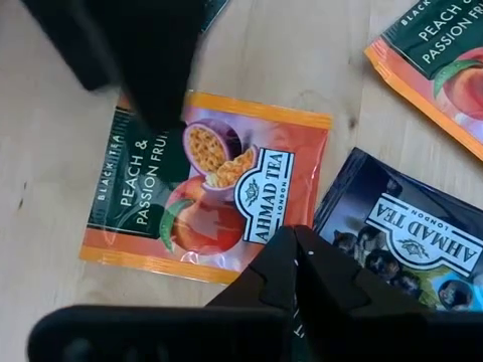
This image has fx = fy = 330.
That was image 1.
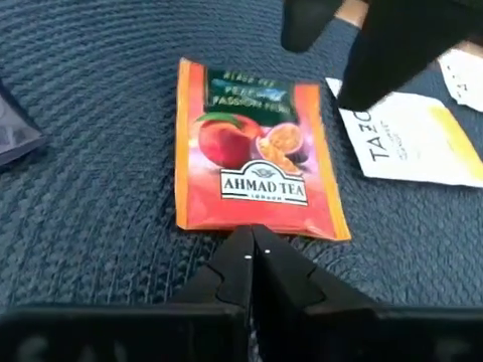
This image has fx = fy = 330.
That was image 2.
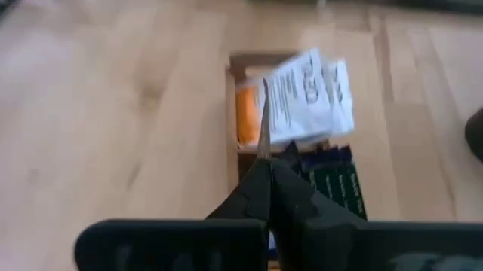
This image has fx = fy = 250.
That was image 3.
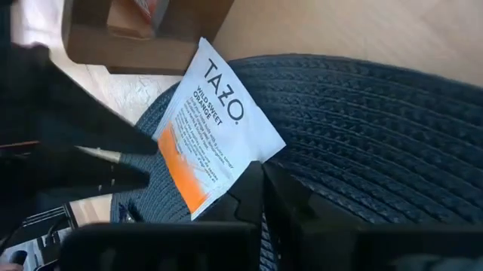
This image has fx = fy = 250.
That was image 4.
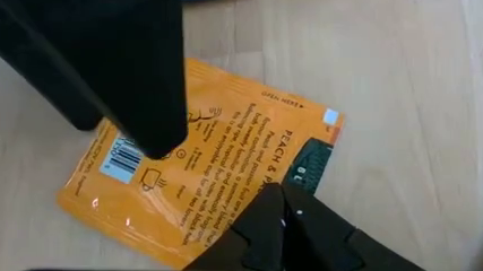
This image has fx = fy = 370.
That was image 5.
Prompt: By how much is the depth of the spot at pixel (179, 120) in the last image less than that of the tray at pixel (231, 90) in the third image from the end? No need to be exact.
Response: 13 cm.

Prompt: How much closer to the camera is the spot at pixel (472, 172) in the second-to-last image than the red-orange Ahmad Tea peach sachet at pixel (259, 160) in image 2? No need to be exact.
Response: 6 cm.

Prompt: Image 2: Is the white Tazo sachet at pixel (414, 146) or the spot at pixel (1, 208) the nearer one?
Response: The spot at pixel (1, 208).

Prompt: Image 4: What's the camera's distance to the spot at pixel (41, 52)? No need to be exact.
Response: 12 cm.

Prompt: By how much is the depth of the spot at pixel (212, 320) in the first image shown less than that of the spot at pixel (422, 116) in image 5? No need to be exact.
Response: 7 cm.

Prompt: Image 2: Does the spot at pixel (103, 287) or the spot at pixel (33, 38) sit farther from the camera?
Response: The spot at pixel (33, 38).

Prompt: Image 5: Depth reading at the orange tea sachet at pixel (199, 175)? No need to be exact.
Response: 11 cm.

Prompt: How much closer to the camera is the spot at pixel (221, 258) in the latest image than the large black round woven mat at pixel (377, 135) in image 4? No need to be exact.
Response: 2 cm.

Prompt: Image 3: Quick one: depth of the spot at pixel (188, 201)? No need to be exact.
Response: 21 cm.

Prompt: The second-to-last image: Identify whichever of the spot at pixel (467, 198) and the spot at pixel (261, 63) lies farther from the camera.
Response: The spot at pixel (261, 63).

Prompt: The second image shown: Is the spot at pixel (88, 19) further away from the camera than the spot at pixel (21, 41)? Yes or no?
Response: Yes.

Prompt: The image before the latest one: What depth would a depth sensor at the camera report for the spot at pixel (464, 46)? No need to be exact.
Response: 7 cm.

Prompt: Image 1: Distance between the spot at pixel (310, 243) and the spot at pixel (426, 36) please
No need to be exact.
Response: 9 cm.

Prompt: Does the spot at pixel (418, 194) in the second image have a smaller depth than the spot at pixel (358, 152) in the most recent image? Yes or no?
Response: No.

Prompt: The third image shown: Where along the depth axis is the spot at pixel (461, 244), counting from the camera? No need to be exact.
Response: 4 cm.

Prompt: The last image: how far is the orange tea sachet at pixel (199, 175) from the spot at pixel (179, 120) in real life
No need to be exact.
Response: 3 cm.

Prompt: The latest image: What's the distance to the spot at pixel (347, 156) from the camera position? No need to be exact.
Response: 11 cm.

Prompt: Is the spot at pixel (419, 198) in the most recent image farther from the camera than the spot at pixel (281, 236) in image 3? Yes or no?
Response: Yes.

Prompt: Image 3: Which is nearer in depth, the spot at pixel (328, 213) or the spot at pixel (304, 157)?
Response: The spot at pixel (328, 213).

